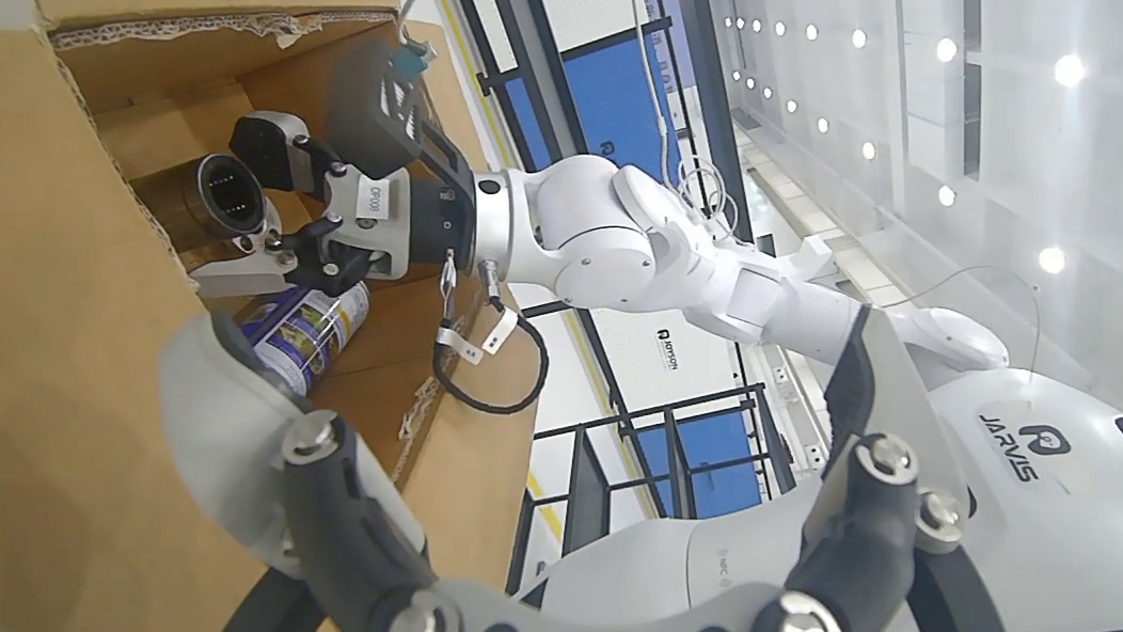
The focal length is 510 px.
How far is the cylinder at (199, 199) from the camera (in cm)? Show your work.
True size ~ 4.8 cm
Endpoints: (187, 162), (215, 243)
Size in the image = sqrt((215 - 187)**2 + (243 - 162)**2) = 86 px
Depth = focal length * true size / size in the image = 510 * 4.8 / 86 = 28.5 cm
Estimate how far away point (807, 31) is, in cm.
602.0
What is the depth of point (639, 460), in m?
3.51
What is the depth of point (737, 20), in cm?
662.0
